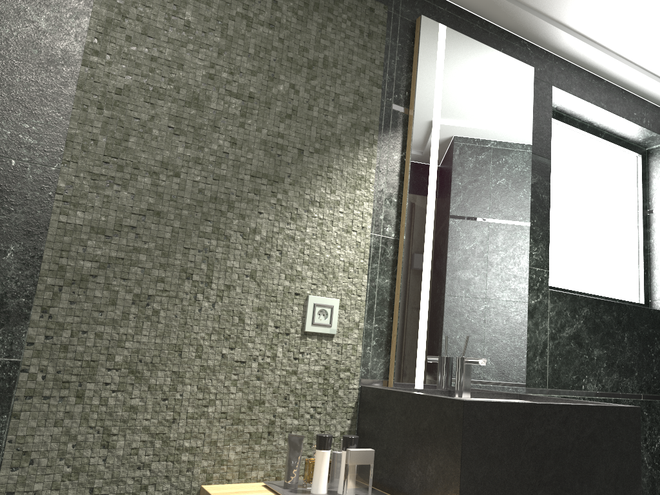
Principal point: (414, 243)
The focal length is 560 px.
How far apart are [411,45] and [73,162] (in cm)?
141

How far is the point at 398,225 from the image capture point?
2.28 meters

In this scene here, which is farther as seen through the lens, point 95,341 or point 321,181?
point 321,181

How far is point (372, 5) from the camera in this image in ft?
7.76

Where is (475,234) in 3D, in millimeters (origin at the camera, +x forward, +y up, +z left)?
(2439, 36, -264)

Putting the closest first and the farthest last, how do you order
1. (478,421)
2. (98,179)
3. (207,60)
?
(478,421)
(98,179)
(207,60)

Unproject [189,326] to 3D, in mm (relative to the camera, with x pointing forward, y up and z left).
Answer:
(1789, -264, 714)

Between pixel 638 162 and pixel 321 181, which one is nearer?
pixel 321 181

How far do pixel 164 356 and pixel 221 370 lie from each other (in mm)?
180

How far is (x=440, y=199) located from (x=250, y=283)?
86 cm

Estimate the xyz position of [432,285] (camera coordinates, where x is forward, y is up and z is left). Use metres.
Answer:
(2.28, -0.17, -0.07)

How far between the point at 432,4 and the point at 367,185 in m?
0.95

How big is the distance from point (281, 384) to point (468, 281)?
0.88m

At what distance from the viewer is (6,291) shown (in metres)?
1.54

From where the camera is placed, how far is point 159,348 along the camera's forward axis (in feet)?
5.68

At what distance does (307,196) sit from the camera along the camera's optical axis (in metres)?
2.08

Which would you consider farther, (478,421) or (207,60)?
(207,60)

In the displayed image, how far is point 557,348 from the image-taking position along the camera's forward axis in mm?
2680

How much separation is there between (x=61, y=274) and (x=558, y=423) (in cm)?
155

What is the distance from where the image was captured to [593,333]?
2.83 metres

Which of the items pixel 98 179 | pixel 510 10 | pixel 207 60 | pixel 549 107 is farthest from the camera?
pixel 549 107

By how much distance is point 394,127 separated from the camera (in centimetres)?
234

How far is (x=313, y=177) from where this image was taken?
2101 millimetres
